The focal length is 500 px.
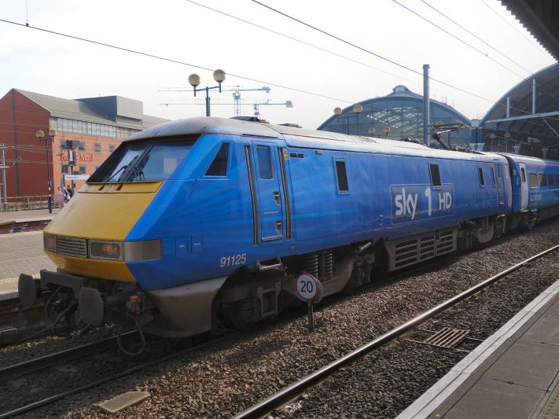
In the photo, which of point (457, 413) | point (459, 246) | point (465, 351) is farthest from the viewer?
point (459, 246)

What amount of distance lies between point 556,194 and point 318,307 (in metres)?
20.8

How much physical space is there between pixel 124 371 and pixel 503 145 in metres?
59.4

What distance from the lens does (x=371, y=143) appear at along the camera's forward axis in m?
10.7

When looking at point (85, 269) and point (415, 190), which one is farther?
point (415, 190)

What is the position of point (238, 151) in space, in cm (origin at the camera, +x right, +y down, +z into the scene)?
(-59, -84, 717)

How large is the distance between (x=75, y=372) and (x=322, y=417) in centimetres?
349

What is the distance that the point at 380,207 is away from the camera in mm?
10257

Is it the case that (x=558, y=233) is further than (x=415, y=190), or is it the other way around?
(x=558, y=233)

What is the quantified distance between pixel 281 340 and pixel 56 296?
3.28 metres

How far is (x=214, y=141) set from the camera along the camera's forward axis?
6.87 metres

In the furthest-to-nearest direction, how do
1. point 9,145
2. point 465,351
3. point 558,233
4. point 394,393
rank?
point 9,145 > point 558,233 > point 465,351 > point 394,393

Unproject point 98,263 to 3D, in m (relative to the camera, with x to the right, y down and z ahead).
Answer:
(-2.25, 0.67, 6.19)

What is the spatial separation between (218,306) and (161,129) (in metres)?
2.83

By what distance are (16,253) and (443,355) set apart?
11856 millimetres

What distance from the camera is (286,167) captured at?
7.96 meters

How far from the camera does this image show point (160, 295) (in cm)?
617

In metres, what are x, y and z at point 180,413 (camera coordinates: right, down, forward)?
(-1.04, 2.15, 5.23)

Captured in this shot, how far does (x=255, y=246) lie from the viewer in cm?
724

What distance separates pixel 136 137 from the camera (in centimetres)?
779

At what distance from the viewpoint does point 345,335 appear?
7656 millimetres

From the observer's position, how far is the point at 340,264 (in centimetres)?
970
